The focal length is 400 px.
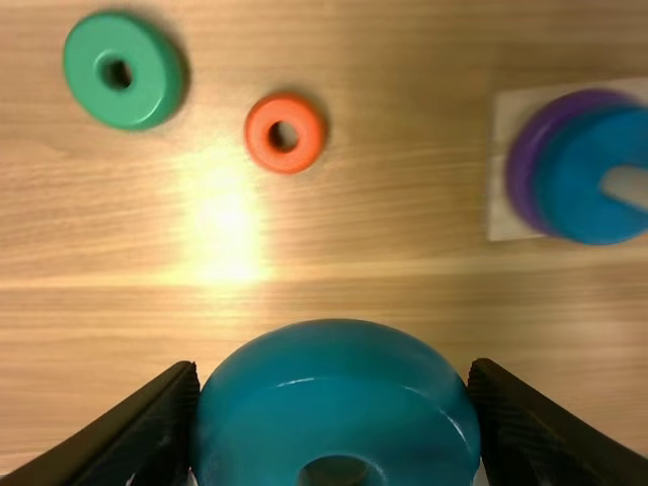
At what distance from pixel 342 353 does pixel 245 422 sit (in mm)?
22

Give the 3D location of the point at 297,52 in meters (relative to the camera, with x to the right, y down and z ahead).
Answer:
(-0.016, -0.102, 0.212)

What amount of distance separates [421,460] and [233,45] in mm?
210

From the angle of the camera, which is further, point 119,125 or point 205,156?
point 205,156

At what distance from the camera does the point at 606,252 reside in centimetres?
25.9

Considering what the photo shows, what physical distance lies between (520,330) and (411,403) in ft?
0.796

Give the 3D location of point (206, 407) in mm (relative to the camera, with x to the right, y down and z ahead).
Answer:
(-24, 33, 79)

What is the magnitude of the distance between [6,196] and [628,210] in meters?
0.342

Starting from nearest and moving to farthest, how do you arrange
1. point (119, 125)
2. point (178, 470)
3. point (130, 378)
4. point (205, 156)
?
1. point (178, 470)
2. point (119, 125)
3. point (205, 156)
4. point (130, 378)

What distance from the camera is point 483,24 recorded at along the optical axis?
207mm

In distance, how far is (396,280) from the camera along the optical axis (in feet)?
0.867

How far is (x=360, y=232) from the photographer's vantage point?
251 mm

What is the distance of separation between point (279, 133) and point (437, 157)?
9.3 cm

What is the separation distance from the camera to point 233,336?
280 mm

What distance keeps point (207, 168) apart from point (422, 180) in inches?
5.08

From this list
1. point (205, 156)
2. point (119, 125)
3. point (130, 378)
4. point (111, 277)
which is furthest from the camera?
point (130, 378)

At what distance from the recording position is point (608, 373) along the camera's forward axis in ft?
0.972

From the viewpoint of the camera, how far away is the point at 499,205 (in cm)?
22.5

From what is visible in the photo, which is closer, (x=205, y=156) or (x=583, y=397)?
(x=205, y=156)

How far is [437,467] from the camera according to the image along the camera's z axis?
7.8 centimetres

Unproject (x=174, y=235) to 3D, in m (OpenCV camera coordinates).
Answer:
(-0.097, -0.004, 0.250)

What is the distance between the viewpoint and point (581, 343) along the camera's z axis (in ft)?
0.938

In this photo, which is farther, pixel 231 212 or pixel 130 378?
pixel 130 378
